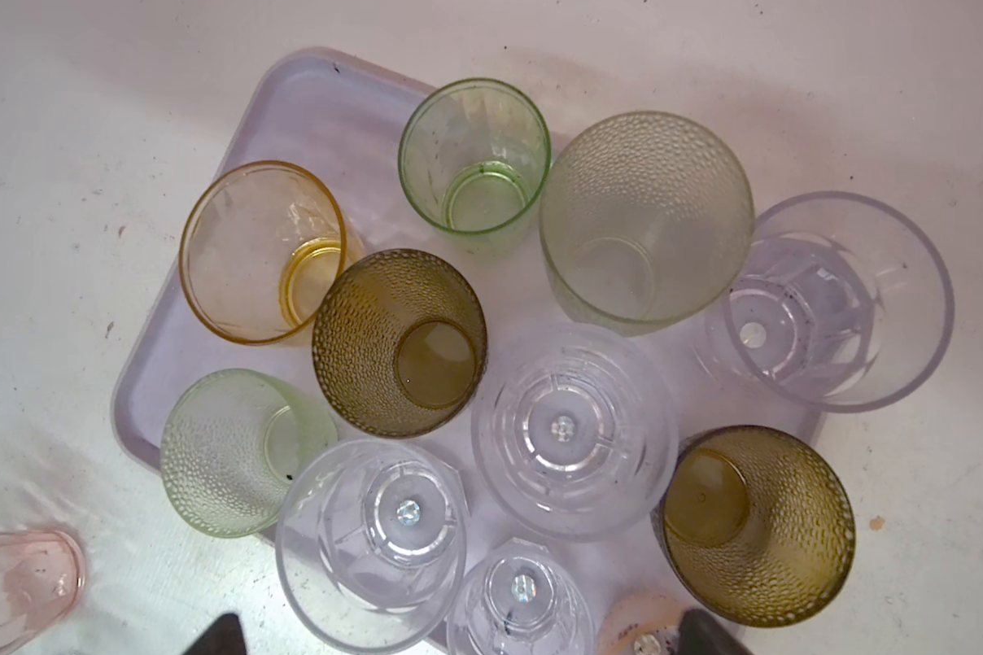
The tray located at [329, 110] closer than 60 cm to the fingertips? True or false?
True
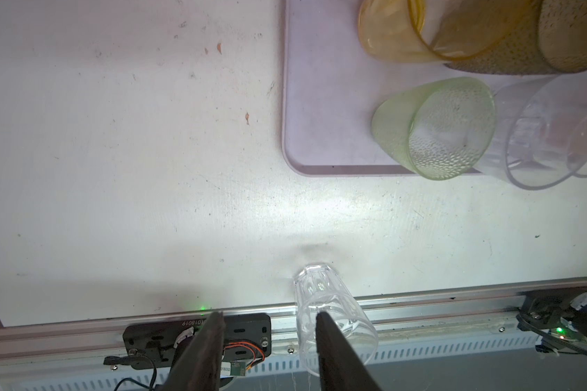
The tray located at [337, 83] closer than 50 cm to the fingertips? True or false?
True
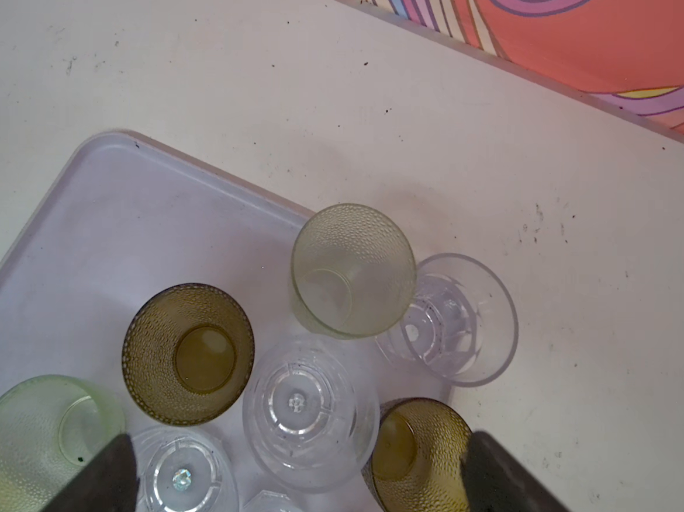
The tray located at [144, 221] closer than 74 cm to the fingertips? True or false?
True
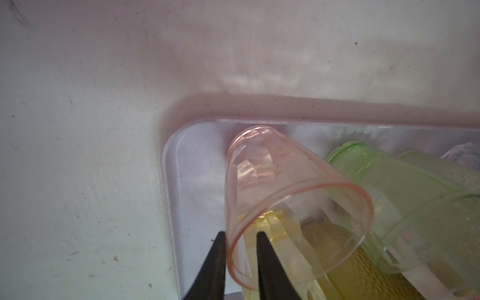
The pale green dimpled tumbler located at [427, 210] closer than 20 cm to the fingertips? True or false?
True
